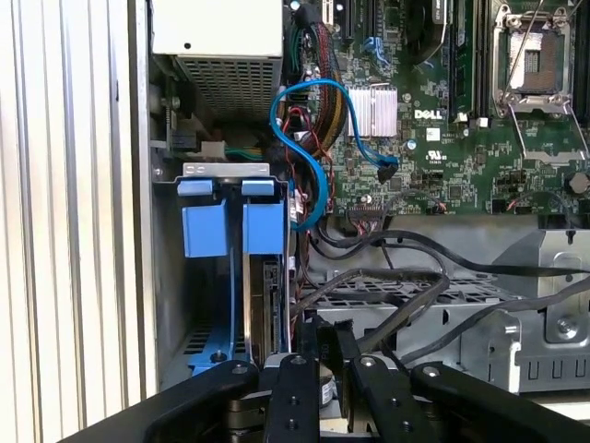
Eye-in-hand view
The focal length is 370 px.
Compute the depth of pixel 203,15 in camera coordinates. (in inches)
Around 6.8 in
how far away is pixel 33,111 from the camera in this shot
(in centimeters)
Around 31.7 cm
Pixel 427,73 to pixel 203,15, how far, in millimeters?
Around 229 mm
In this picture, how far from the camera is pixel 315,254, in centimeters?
Around 34.0 cm
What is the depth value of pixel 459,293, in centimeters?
Around 28.9 cm
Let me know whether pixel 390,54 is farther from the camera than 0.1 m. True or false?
True
